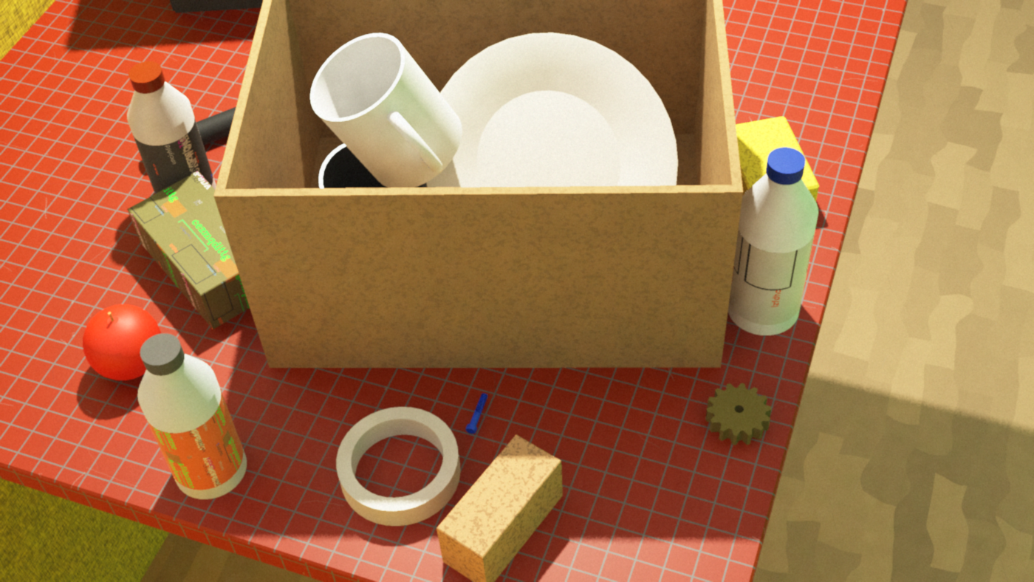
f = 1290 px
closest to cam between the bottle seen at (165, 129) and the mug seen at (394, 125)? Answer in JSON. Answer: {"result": "mug"}
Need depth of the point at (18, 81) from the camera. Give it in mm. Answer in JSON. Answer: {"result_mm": 1423}
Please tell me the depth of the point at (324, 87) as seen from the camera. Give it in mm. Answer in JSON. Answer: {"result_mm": 1058}
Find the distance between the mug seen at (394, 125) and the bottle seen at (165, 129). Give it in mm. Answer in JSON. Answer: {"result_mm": 304}
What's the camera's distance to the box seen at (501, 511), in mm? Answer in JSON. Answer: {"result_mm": 987}
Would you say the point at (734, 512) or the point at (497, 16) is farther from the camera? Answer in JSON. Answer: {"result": "point at (497, 16)"}
